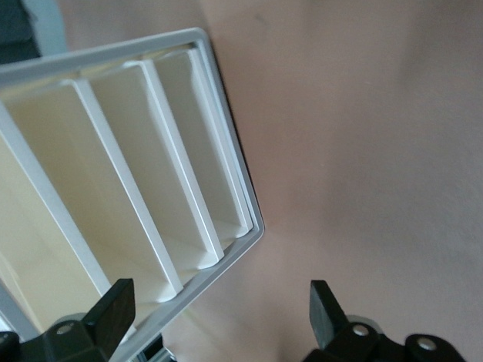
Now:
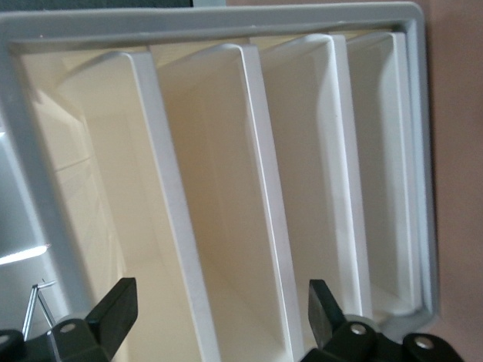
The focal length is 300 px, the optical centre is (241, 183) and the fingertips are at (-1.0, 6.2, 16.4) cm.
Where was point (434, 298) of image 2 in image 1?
[258, 219]
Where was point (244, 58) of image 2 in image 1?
[79, 89]
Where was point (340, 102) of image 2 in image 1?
[160, 106]
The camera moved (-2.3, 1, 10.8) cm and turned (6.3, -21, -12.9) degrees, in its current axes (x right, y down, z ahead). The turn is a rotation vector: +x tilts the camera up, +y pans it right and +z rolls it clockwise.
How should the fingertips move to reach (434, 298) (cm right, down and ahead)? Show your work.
In image 1: (258, 219)
Lens distortion: small
With the camera's turn undone = (258, 219) rotated by (-6.3, 21, 12.9) degrees = (363, 275)
Parallax in x = 363 - 434 = -71 px
Pixels from centre = 363 - 241 = 122 px
Depth = (focal length · move right - pixels from centre · move ahead) / parallax = (300 · (-2.3) - 122 · 10.8) / (-71) = (-690 - 1317.6) / (-71) = -2007.6 / (-71) = 28.3 cm
Right of the camera ≈ 18.4 cm
Down from the camera ≈ 11.0 cm
From the fingertips = (right, down, depth) - fingertips = (18.4, 11.0, 28.3) - (-1.0, 6.2, 16.4) = (19.4, 4.8, 11.9) cm
Between the fingers? no
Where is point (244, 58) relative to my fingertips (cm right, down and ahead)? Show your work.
In image 1: (79, 89)
Lens distortion: small
With the camera's turn undone = (79, 89) rotated by (-6.3, 21, 12.9) degrees = (222, 114)
Parallax in y = 114 - 58 = 56 px
Pixels from centre = 114 - 183 = -69 px
Depth = (focal length · move down - pixels from centre · move ahead) / parallax = (300 · 1 - (-69) · 10.8) / 56 = (300 - (-745.2)) / 56 = 1045.2 / 56 = 18.7 cm
Right of the camera = (x - centre x) · depth / focal length = (244 - 241) · 18.7 / 300 = 0.2 cm
Down from the camera = (y - centre y) · depth / focal length = (58 - 183) · 18.7 / 300 = -7.8 cm
From the fingertips = (right, down, depth) - fingertips = (0.2, -7.8, 18.7) - (-1.0, 6.2, 16.4) = (1.2, -14.0, 2.3) cm
Between the fingers? no
